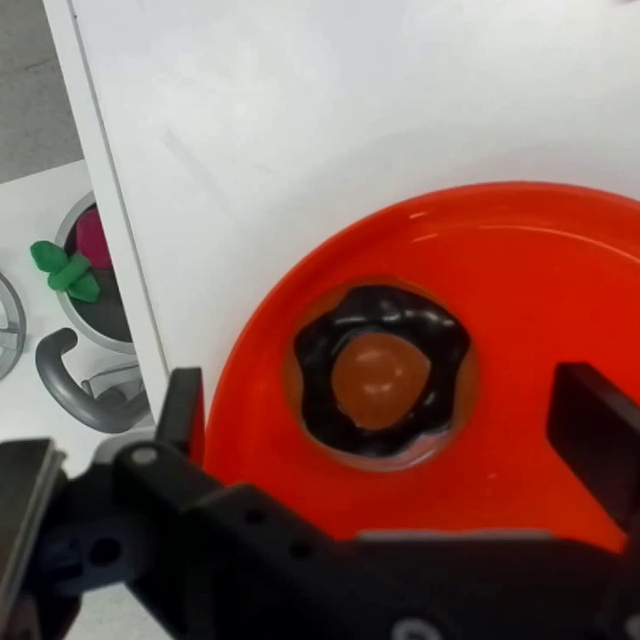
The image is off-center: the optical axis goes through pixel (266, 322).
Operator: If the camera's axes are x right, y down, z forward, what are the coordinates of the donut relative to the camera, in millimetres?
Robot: [37, 18, 203]
